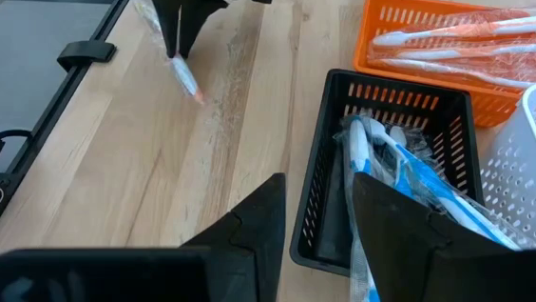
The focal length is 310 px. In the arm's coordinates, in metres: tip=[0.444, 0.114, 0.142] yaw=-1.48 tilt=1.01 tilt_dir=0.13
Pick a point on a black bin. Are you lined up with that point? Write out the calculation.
Black bin: at (404, 103)
Where the gripper would land if lowered straight down: (315, 273)
Gap right in the picture ≈ 0.081 m
Gap up in the picture ≈ 0.124 m
Picture right, in the arm's axes = (cos(yaw), sin(yaw)) = (cos(-1.48), sin(-1.48)) = (0.091, -0.996)
Picture up, in the arm's axes = (-sin(yaw), cos(yaw)) = (0.996, 0.091)
Move = gap right × picture right + gap up × picture up = 0.081 × (0.091, -0.996) + 0.124 × (0.996, 0.091) = (0.131, -0.069) m
Target = tip + move = (0.444, 0.114) + (0.131, -0.069) = (0.575, 0.045) m
Length of the move = √(0.131² + (-0.069)²) = 0.148 m
Lined up (within 0.02 m)? 0.148 ≥ 0.02, so no
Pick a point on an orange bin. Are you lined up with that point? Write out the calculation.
Orange bin: at (393, 10)
Where the gripper would land if lowered straight down: (315, 273)
Gap right in the picture ≈ 0.091 m
Gap up in the picture ≈ 0.235 m
Picture right, in the arm's axes = (cos(yaw), sin(yaw)) = (cos(-1.48), sin(-1.48)) = (0.091, -0.996)
Picture up, in the arm's axes = (-sin(yaw), cos(yaw)) = (0.996, 0.091)
Move = gap right × picture right + gap up × picture up = 0.091 × (0.091, -0.996) + 0.235 × (0.996, 0.091) = (0.242, -0.069) m
Target = tip + move = (0.444, 0.114) + (0.242, -0.069) = (0.686, 0.045) m
Length of the move = √(0.242² + (-0.069)²) = 0.252 m
Lined up (within 0.02 m)? 0.252 ≥ 0.02, so no
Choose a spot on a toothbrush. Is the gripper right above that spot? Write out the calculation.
Toothbrush: at (526, 25)
Where the gripper would land if lowered straight down: (315, 273)
Gap right in the picture ≈ 0.191 m
Gap up in the picture ≈ 0.182 m
Picture right, in the arm's axes = (cos(yaw), sin(yaw)) = (cos(-1.48), sin(-1.48)) = (0.091, -0.996)
Picture up, in the arm's axes = (-sin(yaw), cos(yaw)) = (0.996, 0.091)
Move = gap right × picture right + gap up × picture up = 0.191 × (0.091, -0.996) + 0.182 × (0.996, 0.091) = (0.199, -0.174) m
Target = tip + move = (0.444, 0.114) + (0.199, -0.174) = (0.643, -0.060) m
Length of the move = √(0.199² + (-0.174)²) = 0.264 m
Lined up (within 0.02 m)? 0.264 ≥ 0.02, so no
